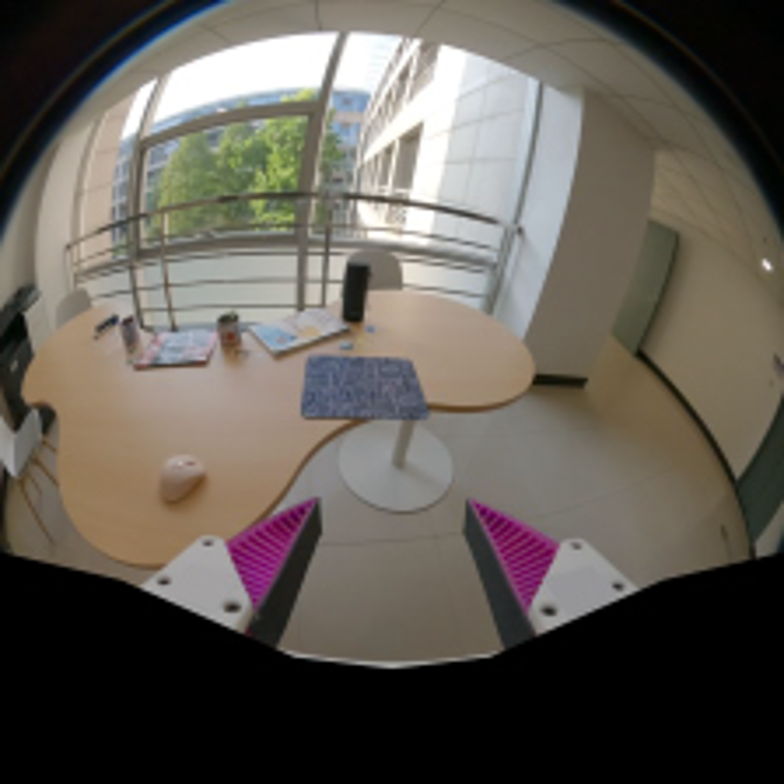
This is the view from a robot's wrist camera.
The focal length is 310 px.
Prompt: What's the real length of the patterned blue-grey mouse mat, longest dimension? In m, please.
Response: My estimate is 0.300 metres.

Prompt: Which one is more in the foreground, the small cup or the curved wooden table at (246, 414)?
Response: The curved wooden table.

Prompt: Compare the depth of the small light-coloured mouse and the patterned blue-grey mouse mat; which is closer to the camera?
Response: The small light-coloured mouse is nearer the lens.

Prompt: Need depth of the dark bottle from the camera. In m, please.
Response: Depth: 0.989 metres.

